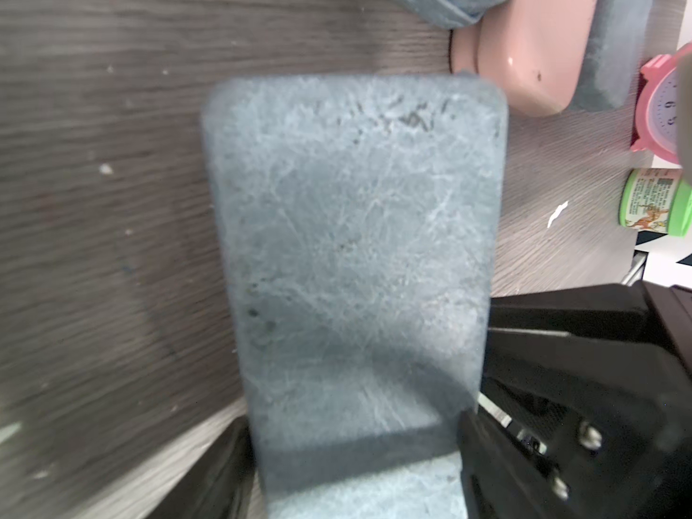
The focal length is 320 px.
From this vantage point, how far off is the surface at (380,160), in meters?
approx. 0.062 meters
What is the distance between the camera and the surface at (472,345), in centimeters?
approx. 7.9 centimeters
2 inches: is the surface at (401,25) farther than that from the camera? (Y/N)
Y
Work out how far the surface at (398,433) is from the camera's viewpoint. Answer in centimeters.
approx. 8.2 centimeters
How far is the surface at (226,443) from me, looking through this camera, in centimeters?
approx. 8.1 centimeters
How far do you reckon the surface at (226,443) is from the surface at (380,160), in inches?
approx. 2.9 inches
